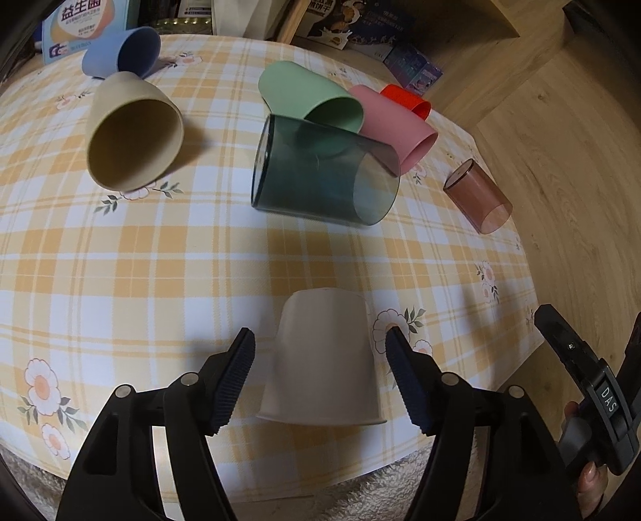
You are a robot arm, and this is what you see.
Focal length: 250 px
Prompt: Distance from camera to the beige cup located at (323, 361): does it exceed 60mm?
Response: yep

Prompt: How far is the beige cup located at (323, 361) from the checked tablecloth located at (140, 261)?
Response: about 124mm

Prompt: What's the depth of the checked tablecloth located at (140, 261) in this frame?
Response: about 125mm

